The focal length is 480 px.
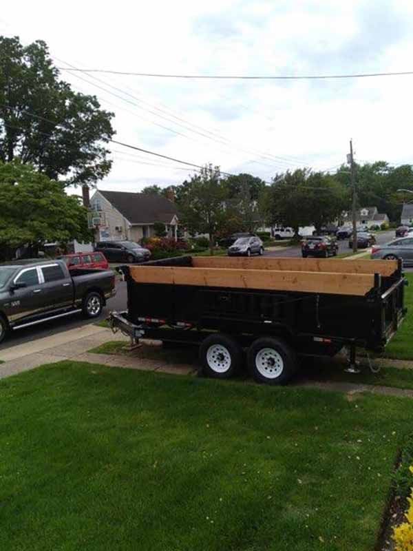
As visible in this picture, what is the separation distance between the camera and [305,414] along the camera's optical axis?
5.64 metres

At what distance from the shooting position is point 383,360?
776 cm

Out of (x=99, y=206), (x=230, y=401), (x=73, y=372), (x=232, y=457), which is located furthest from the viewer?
(x=99, y=206)

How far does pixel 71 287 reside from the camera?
41.7 feet

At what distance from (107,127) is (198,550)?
42.6 m

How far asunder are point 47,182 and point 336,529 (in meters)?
23.1

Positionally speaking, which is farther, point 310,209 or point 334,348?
point 310,209

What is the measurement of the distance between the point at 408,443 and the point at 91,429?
334 centimetres

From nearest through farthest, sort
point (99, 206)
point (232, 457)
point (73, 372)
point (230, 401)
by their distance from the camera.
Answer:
point (232, 457) → point (230, 401) → point (73, 372) → point (99, 206)

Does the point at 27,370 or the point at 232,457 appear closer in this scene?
the point at 232,457

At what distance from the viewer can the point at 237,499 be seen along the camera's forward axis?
3.91m

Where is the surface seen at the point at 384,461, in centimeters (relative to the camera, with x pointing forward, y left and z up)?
(442, -163, -170)

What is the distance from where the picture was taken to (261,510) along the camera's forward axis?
3.76m

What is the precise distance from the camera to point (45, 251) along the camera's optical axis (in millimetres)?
36156

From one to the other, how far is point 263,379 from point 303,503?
3.00 meters

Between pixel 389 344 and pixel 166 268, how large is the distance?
4222 mm

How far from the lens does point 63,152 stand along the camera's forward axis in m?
41.1

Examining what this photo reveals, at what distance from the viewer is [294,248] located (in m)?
47.3

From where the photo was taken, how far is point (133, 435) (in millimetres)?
5262

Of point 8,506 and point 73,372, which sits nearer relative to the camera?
point 8,506

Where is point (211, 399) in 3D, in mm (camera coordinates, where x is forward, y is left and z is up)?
(6254, -67, -1606)

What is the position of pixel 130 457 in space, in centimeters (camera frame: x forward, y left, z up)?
(475, 75, -179)

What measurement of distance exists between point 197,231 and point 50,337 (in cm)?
3012
